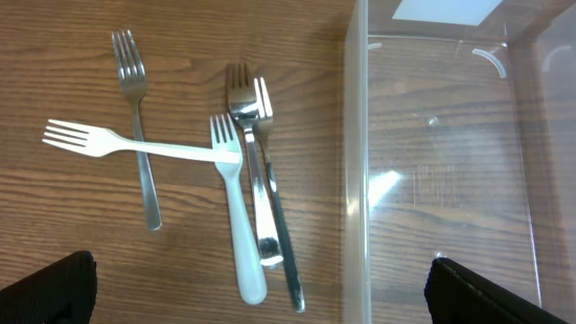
Prompt: How far the fingers are from the white plastic fork at [93, 141]?
Response: About 26.3 cm.

Prompt: Relative to the gripper, how far over to the left or right is the container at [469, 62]?
Response: Right: 20.2 cm.

Prompt: How far apart are the fingertips and the metal fork at [243, 100]?
Response: About 22.8 cm.

Prompt: Teleop check — nudging the hand 40 cm forward, would it still be short of the container? Return a boolean.
Response: False

